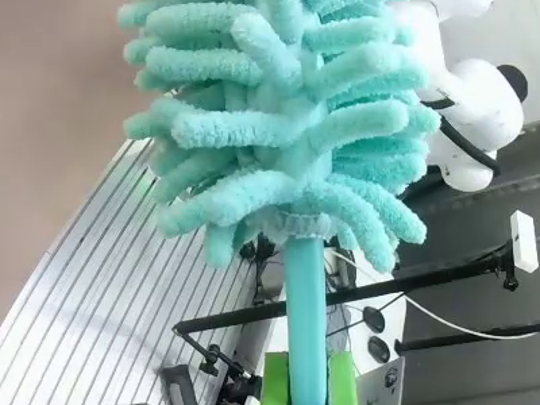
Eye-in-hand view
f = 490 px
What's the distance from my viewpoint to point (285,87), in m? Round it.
Its depth is about 0.10 metres.
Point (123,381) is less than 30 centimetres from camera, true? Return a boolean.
false
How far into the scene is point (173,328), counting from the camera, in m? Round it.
It's about 0.86 metres away.
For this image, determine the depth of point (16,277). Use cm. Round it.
Roughly 62 centimetres from the viewpoint.
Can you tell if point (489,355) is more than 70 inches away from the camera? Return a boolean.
true
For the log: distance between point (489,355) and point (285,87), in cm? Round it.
Just about 333 centimetres.
